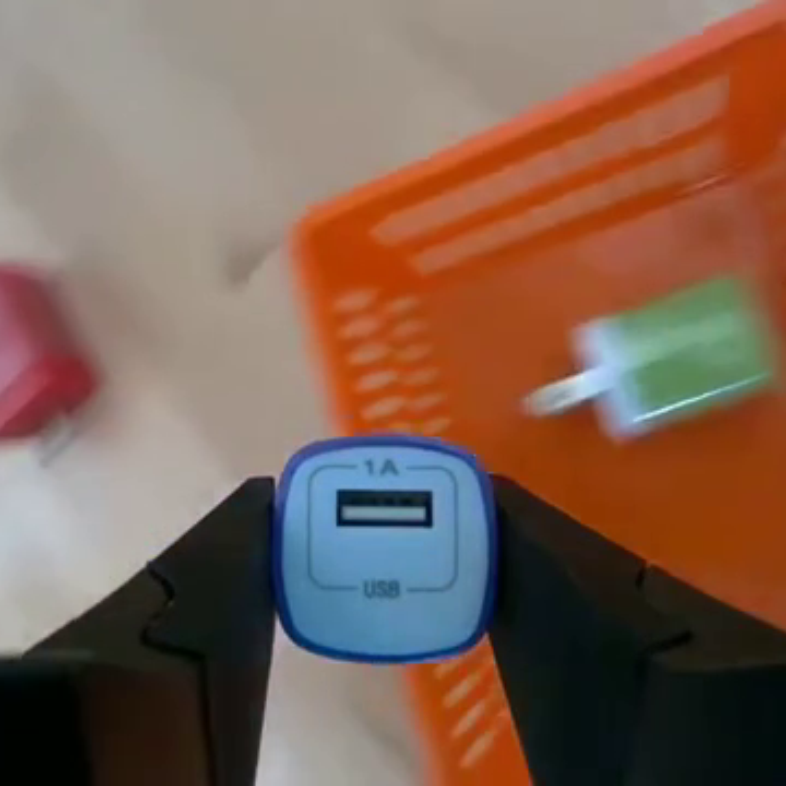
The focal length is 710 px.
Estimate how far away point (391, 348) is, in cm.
19.1
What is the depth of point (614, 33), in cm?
18.9
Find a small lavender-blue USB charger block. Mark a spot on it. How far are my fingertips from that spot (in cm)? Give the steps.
Where the fingertips would meet: at (385, 512), depth ~ 10.9 cm
Small lavender-blue USB charger block: at (380, 544), depth ~ 9.0 cm
Forward = object depth - fingertip depth = 9.0 - 10.9 = -1.9 cm
Right of the fingertips ~ -0.2 cm
Down from the fingertips ~ 0.1 cm
Total distance = sqrt(forward**2 + right**2 + down**2) = sqrt((-1.9)**2 + (-0.2)**2 + 0.1**2) = 1.9 cm
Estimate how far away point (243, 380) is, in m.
0.24
